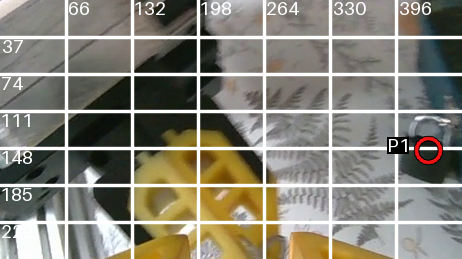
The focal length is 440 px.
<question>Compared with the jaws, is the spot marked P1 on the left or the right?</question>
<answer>Right.</answer>
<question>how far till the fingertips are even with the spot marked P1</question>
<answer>173mm.</answer>
